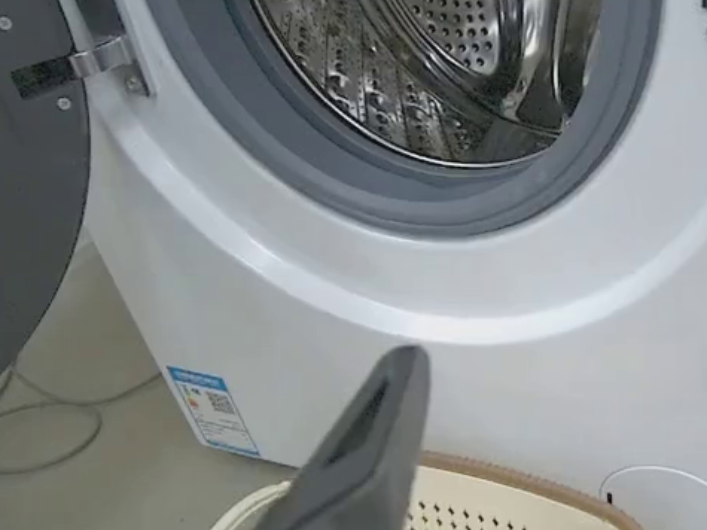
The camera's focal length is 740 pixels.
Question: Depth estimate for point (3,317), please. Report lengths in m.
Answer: Approximately 0.569 m

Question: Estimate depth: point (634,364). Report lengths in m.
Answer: Approximately 0.462 m

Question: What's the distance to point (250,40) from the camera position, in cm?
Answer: Approximately 58.7 cm

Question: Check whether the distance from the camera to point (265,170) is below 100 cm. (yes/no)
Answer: Yes

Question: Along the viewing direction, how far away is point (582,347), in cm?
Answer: Approximately 47.7 cm

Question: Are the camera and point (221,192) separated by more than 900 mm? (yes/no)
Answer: No

